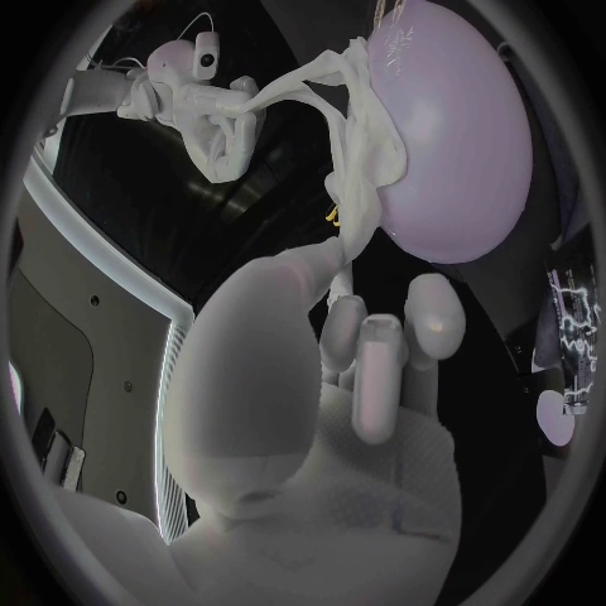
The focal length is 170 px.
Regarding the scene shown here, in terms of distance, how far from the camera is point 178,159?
29.16 inches

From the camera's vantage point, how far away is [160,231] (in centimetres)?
98.5

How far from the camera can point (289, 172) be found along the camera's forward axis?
104.1 cm

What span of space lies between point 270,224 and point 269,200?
0.471ft

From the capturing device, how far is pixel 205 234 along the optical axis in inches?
43.99

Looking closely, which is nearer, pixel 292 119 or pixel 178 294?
pixel 292 119

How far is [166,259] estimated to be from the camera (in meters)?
1.138

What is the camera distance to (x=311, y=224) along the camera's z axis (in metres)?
0.973

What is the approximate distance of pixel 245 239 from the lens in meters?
1.250

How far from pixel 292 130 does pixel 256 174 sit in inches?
13.25

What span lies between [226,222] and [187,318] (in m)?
0.853

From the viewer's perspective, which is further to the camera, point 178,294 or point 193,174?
point 178,294

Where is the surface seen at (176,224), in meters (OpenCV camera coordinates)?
(-0.942, -0.475, 0.992)

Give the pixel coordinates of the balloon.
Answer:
[455,140]

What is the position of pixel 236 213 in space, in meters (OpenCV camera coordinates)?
(-0.497, -0.535, 1.130)

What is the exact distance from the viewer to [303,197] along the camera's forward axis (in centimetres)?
106.3

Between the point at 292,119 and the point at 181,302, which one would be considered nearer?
the point at 292,119

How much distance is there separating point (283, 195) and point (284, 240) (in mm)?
310
